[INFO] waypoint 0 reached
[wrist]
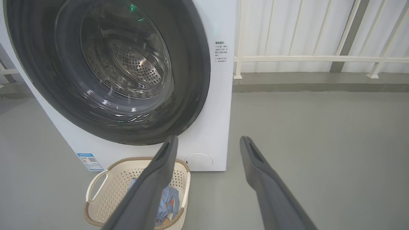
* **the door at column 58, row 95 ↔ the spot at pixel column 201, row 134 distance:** 423 millimeters.
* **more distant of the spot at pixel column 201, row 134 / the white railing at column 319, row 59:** The white railing at column 319, row 59.
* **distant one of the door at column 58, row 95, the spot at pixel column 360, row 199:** The spot at pixel column 360, row 199.
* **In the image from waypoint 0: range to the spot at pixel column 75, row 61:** 435 millimeters.
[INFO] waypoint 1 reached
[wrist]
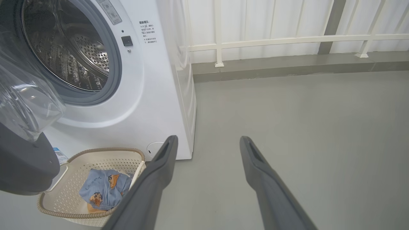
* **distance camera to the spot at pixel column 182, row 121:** 517 millimeters.
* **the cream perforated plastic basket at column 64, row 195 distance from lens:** 507 millimeters.
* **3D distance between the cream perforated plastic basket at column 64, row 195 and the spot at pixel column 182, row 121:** 461 millimeters.
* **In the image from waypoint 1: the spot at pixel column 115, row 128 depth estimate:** 532 millimeters.
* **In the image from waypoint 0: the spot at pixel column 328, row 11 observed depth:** 1002 millimeters.
